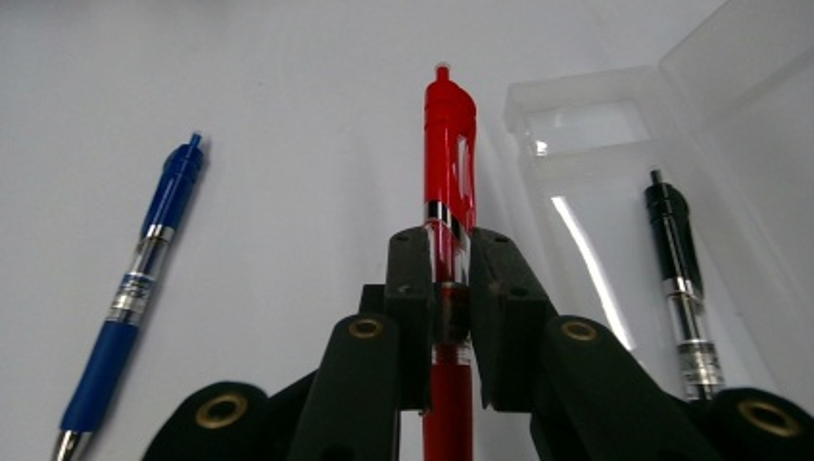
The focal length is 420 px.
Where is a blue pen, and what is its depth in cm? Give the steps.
Pixel: (89, 404)
Edges: (117, 293), (147, 305)
Size in the image = √((147 - 117)² + (305 - 293)²) = 32 px
True size ≈ 1.2 cm
Distance = focal length × true size / size in the image = 420 × 1.2 / 32 = 15.8 cm
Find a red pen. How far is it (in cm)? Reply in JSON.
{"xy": [450, 104], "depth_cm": 11.3}
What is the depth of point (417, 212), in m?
0.189
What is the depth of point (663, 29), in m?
0.235
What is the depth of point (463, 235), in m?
0.098
